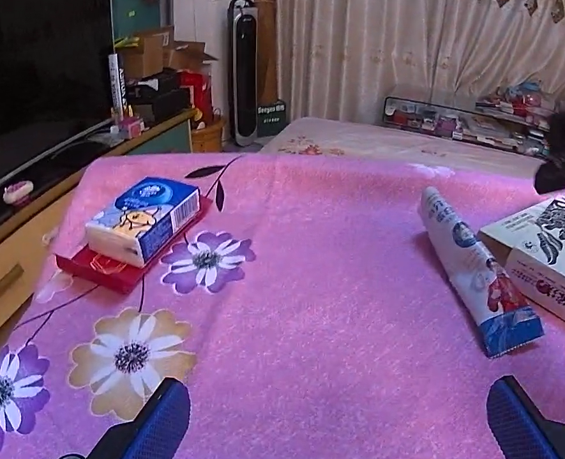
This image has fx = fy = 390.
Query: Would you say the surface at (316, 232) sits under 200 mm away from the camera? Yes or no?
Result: No.
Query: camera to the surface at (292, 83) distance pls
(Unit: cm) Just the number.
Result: 271.3
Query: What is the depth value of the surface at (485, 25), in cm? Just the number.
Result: 212.3
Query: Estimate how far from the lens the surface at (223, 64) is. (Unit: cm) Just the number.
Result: 224.6
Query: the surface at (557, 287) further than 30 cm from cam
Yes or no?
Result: No.
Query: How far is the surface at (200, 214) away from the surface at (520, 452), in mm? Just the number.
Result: 275
